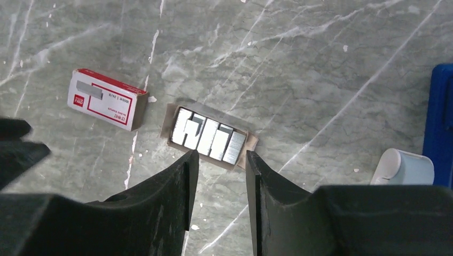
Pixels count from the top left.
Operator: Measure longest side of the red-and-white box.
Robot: I'd put the red-and-white box at 7.4 cm.
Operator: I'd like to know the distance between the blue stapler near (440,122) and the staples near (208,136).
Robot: approx 19.5 cm
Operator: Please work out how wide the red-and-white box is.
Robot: Somewhere near 4.0 cm.
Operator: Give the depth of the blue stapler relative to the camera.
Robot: Maybe 18.4 cm.
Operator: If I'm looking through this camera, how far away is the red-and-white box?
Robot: 21.3 cm from the camera.
